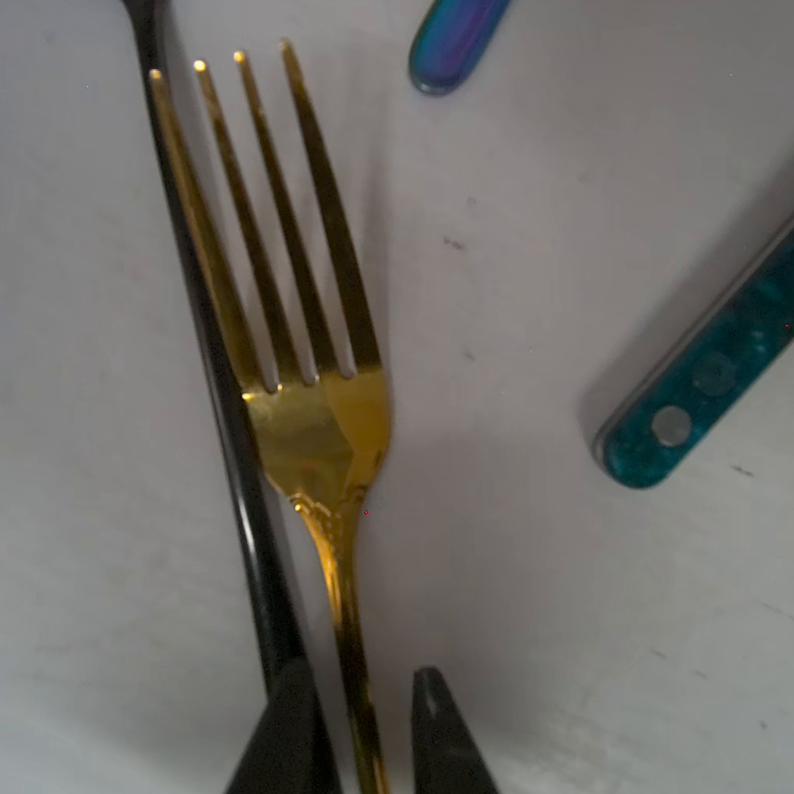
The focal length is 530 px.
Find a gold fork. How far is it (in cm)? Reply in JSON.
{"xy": [320, 420], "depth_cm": 9.6}
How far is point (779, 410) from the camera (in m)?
0.094
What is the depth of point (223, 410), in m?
0.099
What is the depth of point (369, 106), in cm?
9.7
